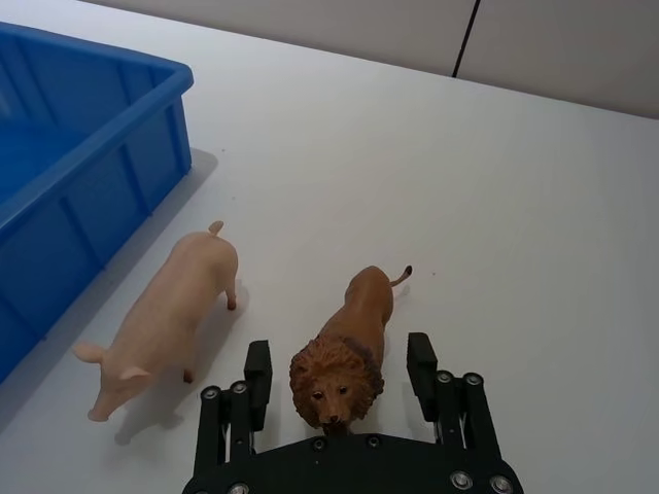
Input: Let me know whether the surface at (212, 447) is farther from the camera than 16 cm.
Output: No
Input: How far is the surface at (171, 176) from where the picture was taken in centimeters? Round it.
Output: About 27 cm
Input: Depth estimate for the surface at (380, 108), please. Answer in centimeters. Round it.
Output: About 38 cm
Input: Depth estimate for the surface at (487, 325), please. Answer in centimeters. Round it.
Output: About 23 cm
Input: Find the distance between the surface at (171, 176) and the surface at (212, 447). Answer in centimeters. Round it.
Output: About 20 cm
Input: hey which is further back, the surface at (94, 31) or the surface at (513, 378)
Output: The surface at (94, 31)
